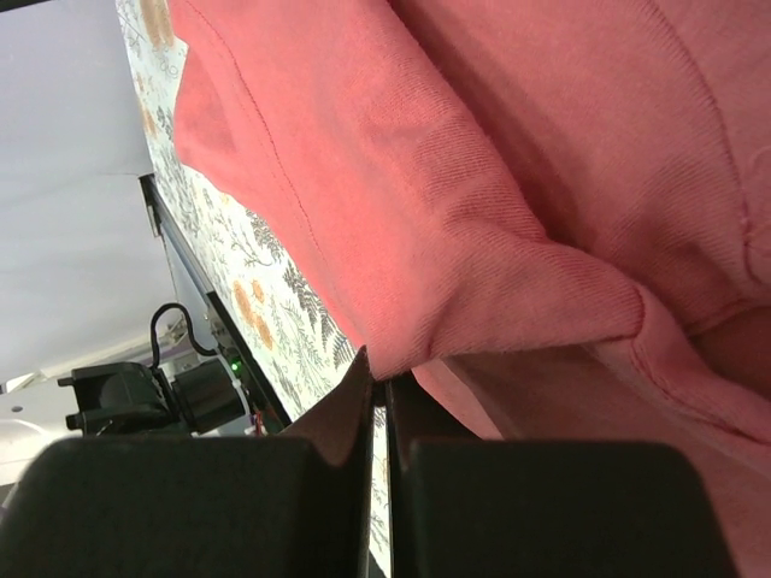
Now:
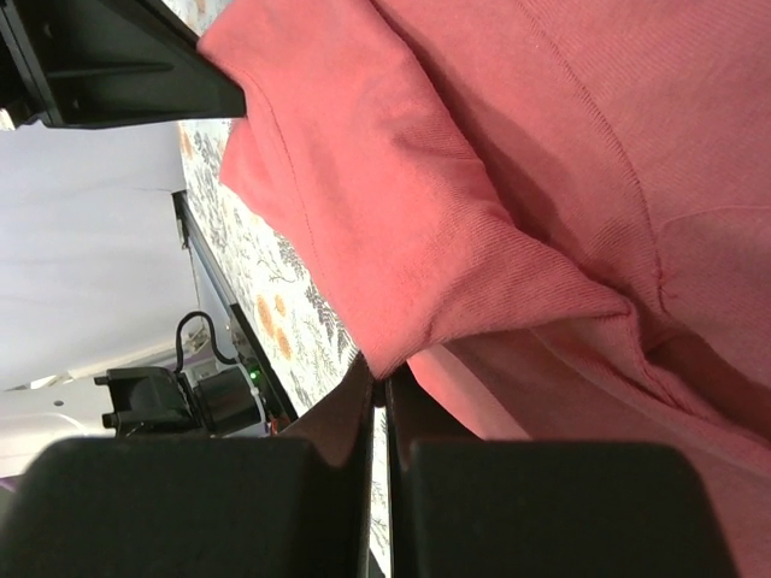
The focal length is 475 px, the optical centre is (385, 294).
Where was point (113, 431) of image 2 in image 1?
[80, 432]
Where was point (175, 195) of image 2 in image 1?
[143, 179]
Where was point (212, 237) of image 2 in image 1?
[184, 222]
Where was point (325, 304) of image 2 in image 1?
[306, 287]
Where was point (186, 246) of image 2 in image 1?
[158, 233]
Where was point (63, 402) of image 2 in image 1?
[22, 408]
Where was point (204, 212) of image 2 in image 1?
[173, 195]
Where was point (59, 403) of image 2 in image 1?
[17, 409]
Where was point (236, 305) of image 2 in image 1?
[213, 293]
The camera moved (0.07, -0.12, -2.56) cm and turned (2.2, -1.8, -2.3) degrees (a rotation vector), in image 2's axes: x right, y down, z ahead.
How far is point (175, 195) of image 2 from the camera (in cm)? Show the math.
Match in image 1: (143, 179)
Lens distortion: small
With the camera's turn undone = (143, 179) rotated by (-2.2, 1.8, 2.3) degrees = (168, 191)
Shift in x = 168 − 175 = -7 px, too small to triangulate
Depth ≈ 62.4 cm
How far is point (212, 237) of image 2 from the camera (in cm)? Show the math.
Match in image 1: (184, 222)
Lens distortion: small
With the camera's turn undone = (184, 222) rotated by (-2.2, 1.8, 2.3) degrees = (205, 234)
Shift in x = 205 − 212 = -7 px, too small to triangulate
Depth ≈ 51.6 cm
